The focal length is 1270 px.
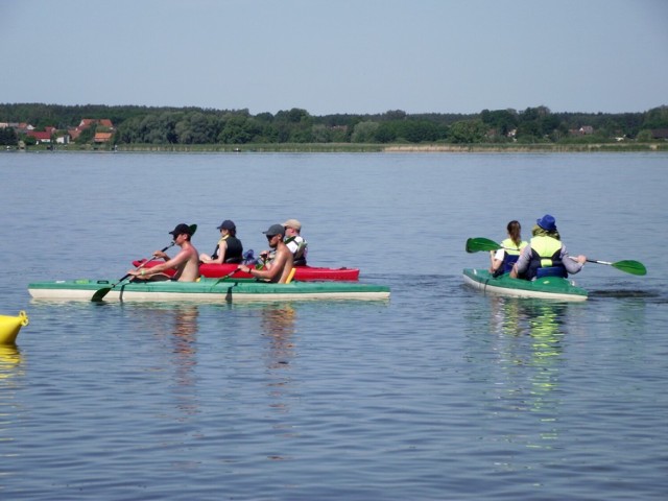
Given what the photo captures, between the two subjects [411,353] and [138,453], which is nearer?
[138,453]

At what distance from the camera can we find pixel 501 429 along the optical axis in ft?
37.9

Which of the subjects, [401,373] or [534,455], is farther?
[401,373]

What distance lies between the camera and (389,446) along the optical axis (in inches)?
428

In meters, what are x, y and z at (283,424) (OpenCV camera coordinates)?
(-0.47, 1.61, 11.70)

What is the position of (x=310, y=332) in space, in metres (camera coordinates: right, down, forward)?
(-0.32, 1.12, 17.36)

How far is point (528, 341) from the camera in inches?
656

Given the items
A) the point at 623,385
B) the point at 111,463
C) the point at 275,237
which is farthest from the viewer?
the point at 275,237

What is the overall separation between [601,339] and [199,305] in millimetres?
6185

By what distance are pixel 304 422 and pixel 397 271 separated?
49.2 feet

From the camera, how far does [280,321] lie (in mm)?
18203

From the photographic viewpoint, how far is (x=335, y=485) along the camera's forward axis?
9781 mm

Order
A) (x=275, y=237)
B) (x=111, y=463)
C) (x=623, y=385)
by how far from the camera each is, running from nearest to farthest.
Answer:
(x=111, y=463) < (x=623, y=385) < (x=275, y=237)

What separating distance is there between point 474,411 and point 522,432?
2.91 feet

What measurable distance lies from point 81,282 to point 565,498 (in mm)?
11816

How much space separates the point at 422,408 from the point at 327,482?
2698 mm

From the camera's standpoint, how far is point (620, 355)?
15680 mm

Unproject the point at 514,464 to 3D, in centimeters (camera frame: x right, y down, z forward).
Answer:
(148, 176, 1040)

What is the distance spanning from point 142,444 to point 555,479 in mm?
3534

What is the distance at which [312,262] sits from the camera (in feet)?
96.4

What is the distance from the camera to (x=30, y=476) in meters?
9.98

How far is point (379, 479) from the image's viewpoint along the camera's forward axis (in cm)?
994
